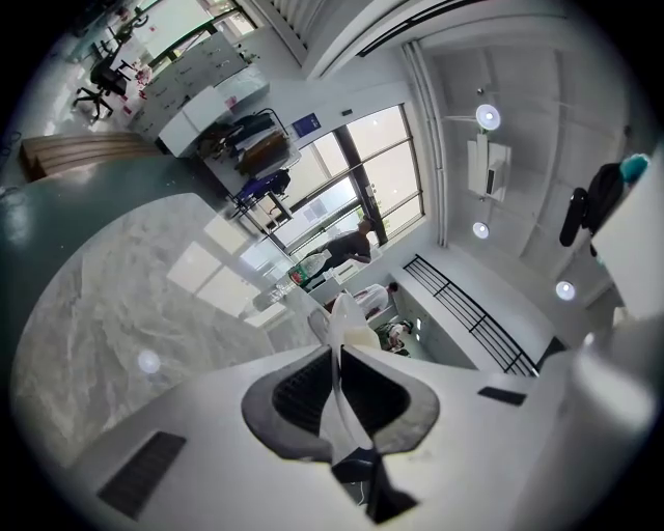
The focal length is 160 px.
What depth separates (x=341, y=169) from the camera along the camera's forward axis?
3209 millimetres

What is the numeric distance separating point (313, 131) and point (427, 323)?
5942 mm

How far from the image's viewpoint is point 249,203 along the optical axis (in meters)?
2.533

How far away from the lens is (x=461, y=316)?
3.690 m

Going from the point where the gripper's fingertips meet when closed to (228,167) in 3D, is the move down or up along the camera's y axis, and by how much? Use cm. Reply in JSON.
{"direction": "up", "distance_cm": 165.5}

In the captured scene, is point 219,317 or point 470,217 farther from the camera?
point 470,217

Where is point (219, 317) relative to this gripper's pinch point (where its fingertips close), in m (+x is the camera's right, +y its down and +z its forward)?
(-0.220, 0.042, 0.135)

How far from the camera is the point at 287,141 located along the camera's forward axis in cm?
208.8

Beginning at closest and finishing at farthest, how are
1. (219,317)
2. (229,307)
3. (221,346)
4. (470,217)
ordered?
(221,346)
(219,317)
(229,307)
(470,217)

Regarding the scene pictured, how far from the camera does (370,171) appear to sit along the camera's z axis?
3.465 meters

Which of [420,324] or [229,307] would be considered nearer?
[229,307]

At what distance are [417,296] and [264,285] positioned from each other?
4.962 m

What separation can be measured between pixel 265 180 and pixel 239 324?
263.2 centimetres

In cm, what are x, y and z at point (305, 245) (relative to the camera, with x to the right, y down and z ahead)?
(-72.3, -53.7, 388.6)

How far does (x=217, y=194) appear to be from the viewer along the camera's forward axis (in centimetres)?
214.6

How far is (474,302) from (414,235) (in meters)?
2.804

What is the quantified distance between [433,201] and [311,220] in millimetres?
3855

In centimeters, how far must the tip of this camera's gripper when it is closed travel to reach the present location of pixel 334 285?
296.4

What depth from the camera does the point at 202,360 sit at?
0.164 metres

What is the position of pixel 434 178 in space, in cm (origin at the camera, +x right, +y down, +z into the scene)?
(288.7, -254.0, 373.2)

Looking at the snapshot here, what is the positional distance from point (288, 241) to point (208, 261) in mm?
3568

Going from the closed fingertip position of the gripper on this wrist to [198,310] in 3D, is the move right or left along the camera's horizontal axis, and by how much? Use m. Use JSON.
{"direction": "left", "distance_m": 0.236}

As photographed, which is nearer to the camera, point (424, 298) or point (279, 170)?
point (279, 170)

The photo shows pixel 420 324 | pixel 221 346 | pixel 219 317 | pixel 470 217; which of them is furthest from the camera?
pixel 420 324

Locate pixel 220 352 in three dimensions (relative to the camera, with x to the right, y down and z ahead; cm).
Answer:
(-18.3, 13.8, 20.1)

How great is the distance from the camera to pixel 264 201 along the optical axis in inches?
110.02

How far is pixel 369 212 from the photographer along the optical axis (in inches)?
157.33
